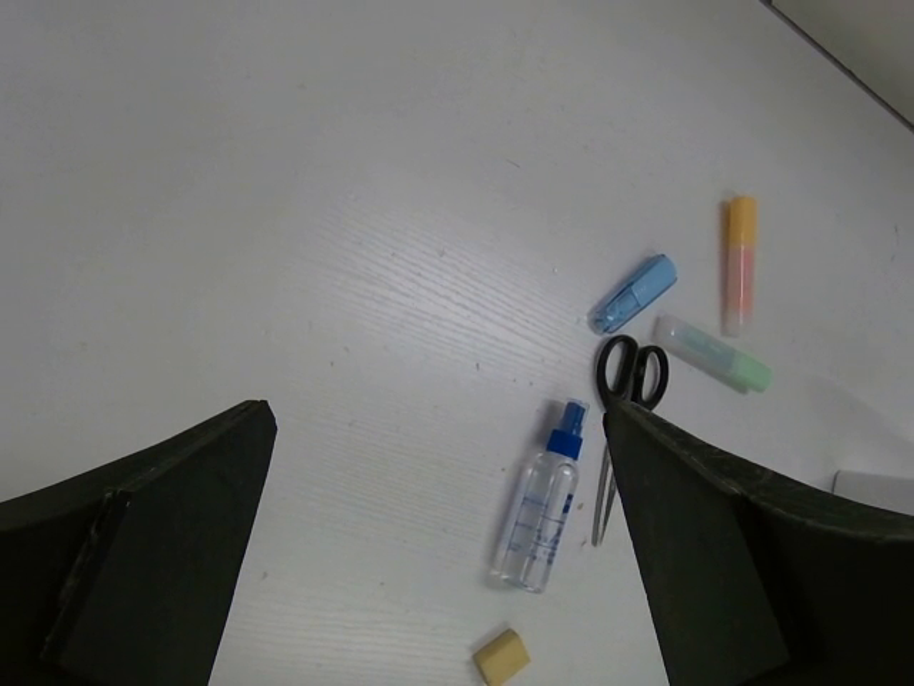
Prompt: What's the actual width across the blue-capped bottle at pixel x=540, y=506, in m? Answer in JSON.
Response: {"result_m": 0.037}

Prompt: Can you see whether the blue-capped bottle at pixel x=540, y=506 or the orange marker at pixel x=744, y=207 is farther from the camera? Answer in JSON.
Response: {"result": "orange marker"}

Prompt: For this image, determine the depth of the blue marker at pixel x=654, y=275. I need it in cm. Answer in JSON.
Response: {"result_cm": 42.6}

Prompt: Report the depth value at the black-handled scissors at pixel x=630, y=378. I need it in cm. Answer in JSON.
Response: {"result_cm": 42.3}

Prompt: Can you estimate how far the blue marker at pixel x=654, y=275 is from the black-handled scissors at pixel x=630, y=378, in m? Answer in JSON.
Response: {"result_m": 0.081}

